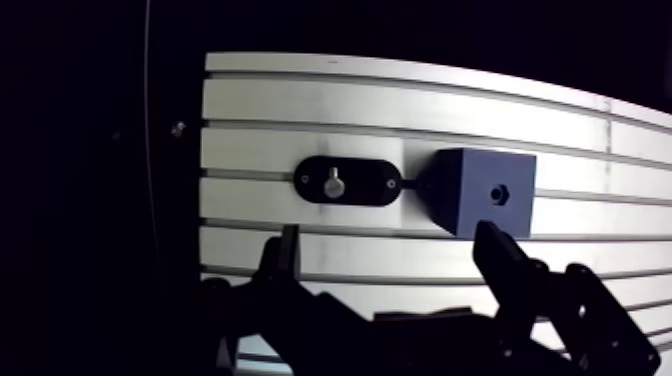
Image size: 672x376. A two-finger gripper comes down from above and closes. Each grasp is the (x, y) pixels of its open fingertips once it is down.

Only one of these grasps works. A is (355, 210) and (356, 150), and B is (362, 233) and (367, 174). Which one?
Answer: A

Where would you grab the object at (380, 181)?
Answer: [[346, 141], [350, 220]]

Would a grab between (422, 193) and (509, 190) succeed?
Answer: No

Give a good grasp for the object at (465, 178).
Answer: [[488, 141], [496, 235]]

